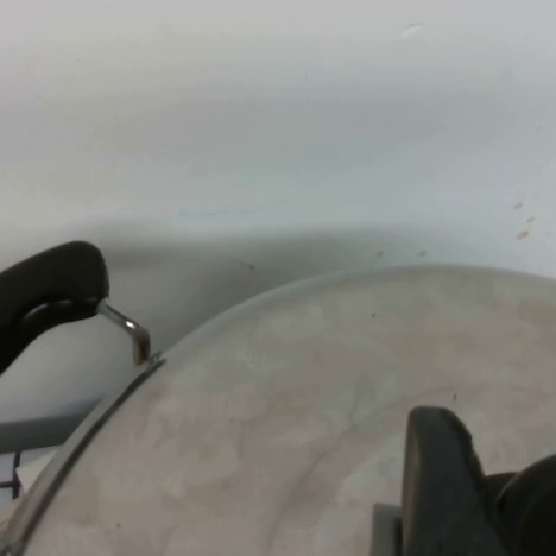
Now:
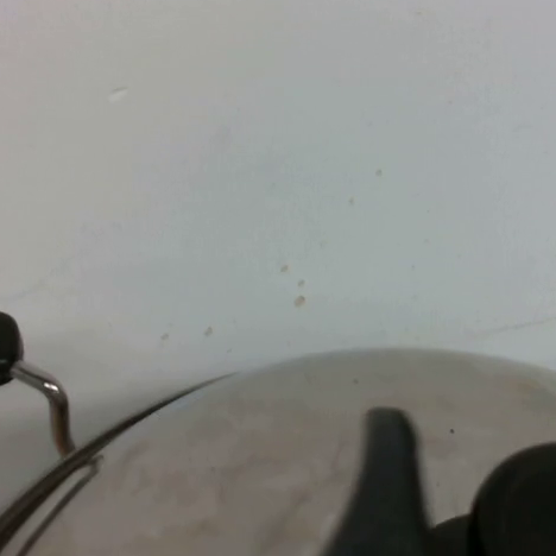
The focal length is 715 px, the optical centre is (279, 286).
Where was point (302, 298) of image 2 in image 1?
[526, 233]
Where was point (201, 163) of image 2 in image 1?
[472, 102]
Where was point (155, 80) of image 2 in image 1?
[454, 17]
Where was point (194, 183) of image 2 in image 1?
[457, 120]
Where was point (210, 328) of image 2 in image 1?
[426, 251]
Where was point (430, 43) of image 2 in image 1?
out of view
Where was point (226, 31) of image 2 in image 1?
out of view
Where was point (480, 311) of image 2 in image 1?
out of view
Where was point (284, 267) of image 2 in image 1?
[519, 205]
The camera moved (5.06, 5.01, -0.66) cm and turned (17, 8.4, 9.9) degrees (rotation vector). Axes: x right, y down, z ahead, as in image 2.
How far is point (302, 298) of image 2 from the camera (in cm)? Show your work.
Same point in image 1: (526, 233)
Lens distortion: small
Corrected for the turn = (526, 233) rotated by (-17, -8.4, -9.9) degrees = (422, 413)
Parallax in x = 422 - 302 = 120 px
Pixels from centre = 422 - 279 = 143 px
Depth = (focal length × move right - pixels from centre × move ahead) / parallax = (715 × 5.06 - 143 × (-0.66)) / 120 = (3617.9 - (-94.38)) / 120 = 3712.28 / 120 = 30.9 cm
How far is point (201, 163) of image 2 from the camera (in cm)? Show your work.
Same point in image 1: (472, 102)
Lens distortion: small
Corrected for the turn = (472, 102) rotated by (-17, -8.4, -9.9) degrees = (344, 300)
Parallax in x = 344 - 201 = 143 px
Pixels from centre = 344 - 279 = 65 px
Depth = (focal length × move right - pixels from centre × move ahead) / parallax = (715 × 5.06 - 65 × (-0.66)) / 143 = (3617.9 - (-42.9)) / 143 = 3660.8 / 143 = 25.6 cm
